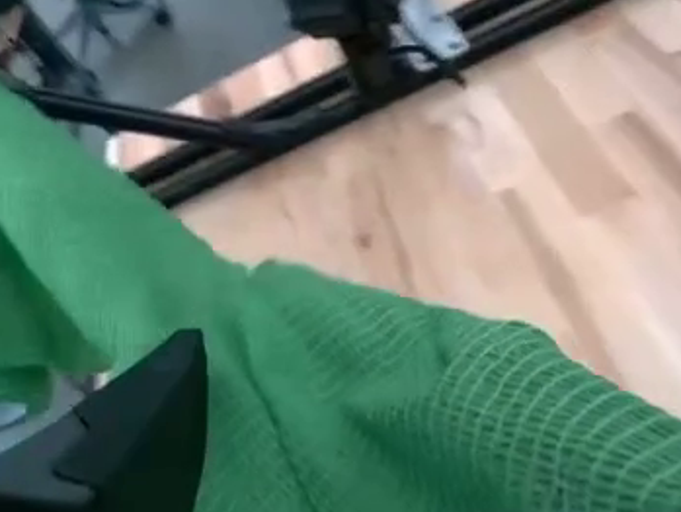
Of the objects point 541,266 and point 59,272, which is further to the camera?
point 541,266

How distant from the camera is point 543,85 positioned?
1.951 feet

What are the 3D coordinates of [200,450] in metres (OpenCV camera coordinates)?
(-0.021, 0.029, 0.093)

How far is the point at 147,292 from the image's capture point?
0.126 meters

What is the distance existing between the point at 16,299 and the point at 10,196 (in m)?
0.026

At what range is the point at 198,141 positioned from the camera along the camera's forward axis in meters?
0.648

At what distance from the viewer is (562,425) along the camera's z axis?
7.6 centimetres

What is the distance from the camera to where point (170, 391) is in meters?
0.077

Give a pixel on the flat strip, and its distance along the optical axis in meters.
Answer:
(471,434), 0.093 meters

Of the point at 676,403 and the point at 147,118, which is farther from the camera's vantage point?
the point at 147,118

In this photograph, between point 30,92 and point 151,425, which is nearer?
point 151,425

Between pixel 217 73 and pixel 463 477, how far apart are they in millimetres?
2365

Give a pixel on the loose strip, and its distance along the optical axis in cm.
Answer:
(432, 417), 9.9 cm

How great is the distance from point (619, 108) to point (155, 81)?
2208mm

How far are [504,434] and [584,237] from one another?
0.439m

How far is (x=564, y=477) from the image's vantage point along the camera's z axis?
75 mm

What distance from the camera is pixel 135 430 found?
2.59 inches

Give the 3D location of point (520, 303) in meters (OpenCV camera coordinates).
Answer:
(0.131, 0.035, 0.484)

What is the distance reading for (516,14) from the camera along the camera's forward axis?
2.095 ft
